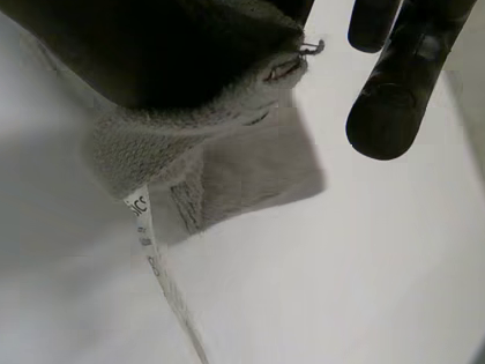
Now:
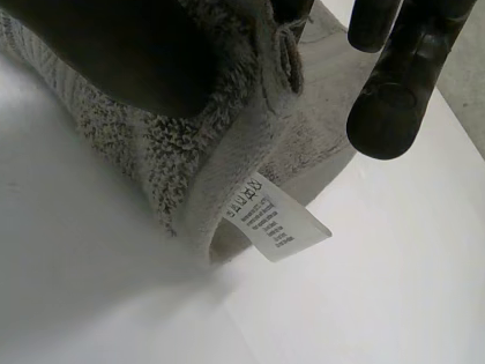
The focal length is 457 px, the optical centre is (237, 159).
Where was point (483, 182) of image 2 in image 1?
[469, 195]
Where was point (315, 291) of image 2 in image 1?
[280, 234]
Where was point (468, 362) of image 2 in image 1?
[389, 318]
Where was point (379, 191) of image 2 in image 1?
[357, 180]
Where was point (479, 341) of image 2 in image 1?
[406, 308]
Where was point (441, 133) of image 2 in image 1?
[441, 146]
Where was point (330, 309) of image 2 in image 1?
[288, 248]
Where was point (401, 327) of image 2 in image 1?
[339, 277]
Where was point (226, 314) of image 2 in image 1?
[216, 230]
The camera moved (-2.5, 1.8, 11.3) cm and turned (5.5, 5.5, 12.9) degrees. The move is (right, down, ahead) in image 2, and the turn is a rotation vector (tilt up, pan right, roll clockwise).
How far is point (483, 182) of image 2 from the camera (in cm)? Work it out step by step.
In image 1: (469, 195)
Lens distortion: small
Without the rotation = (469, 195) rotated by (-5.5, -5.5, -12.9) degrees = (425, 190)
Disparity in x = 425 − 483 = -58 px
Pixels from centre = 425 − 237 = 188 px
Depth = (focal length × move right − pixels from centre × move ahead) ÷ disparity = (457 × (-2.5) − 188 × 11.3) ÷ (-58) = (-1142.5 − 2124.4) ÷ (-58) = -3266.9 ÷ (-58) = 56.3 cm
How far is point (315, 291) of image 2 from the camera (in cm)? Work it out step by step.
In image 1: (280, 234)
Lens distortion: small
Without the rotation = (280, 234) rotated by (-5.5, -5.5, -12.9) degrees = (258, 272)
Disparity in x = 258 − 315 = -57 px
Pixels from centre = 258 − 237 = 21 px
Depth = (focal length × move right − pixels from centre × move ahead) ÷ disparity = (457 × (-2.5) − 21 × 11.3) ÷ (-57) = (-1142.5 − 237.3) ÷ (-57) = -1379.8 ÷ (-57) = 24.2 cm
